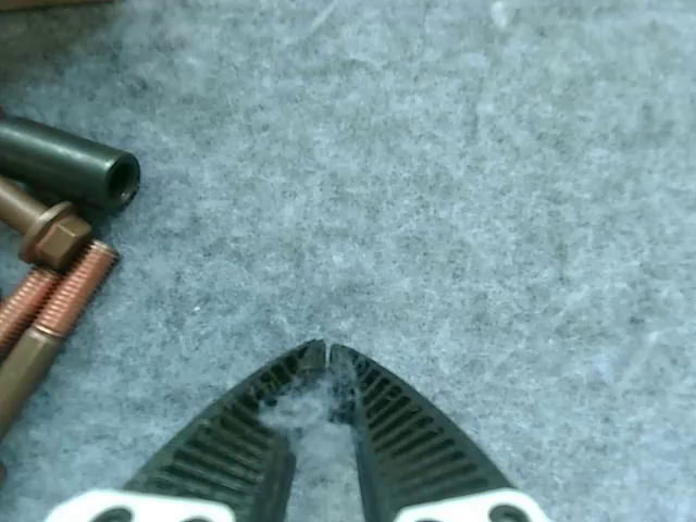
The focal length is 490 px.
From the surface at column 283, row 203, how far is the surface at column 208, row 506? Roughly is fine.
=> about 87mm
From the surface at column 350, row 220, how far is the surface at column 305, row 42? Roughly is fine.
=> about 57mm
From the surface at column 496, row 75, how far is the surface at column 530, row 34? Roughly is fine.
=> about 17mm
